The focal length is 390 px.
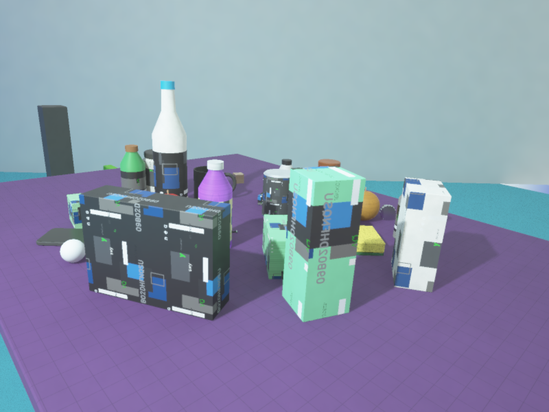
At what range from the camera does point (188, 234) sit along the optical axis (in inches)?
20.24

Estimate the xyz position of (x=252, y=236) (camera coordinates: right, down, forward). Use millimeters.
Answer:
(-47, 65, 832)

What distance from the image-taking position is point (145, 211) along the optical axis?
524 millimetres

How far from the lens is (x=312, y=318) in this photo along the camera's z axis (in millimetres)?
556

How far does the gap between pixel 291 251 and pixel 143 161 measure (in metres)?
0.585

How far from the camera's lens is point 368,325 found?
0.554m

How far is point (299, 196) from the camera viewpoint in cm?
53.0

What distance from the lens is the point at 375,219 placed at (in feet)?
3.191

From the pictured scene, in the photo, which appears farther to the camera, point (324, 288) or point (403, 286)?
point (403, 286)

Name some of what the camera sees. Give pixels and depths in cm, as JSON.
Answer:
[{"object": "box", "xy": [419, 233], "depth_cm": 62.3}, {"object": "bottle", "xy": [169, 147], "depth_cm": 86.8}]

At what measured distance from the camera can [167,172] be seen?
88.5 cm

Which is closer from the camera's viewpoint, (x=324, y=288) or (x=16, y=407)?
(x=324, y=288)

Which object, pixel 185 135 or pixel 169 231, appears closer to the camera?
pixel 169 231

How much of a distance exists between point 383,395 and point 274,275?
10.77 inches

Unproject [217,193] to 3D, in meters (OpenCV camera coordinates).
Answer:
(-0.104, -0.023, 0.713)

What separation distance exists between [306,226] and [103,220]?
28.4cm

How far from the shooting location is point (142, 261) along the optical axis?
552 millimetres

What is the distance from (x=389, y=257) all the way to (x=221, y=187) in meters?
0.351
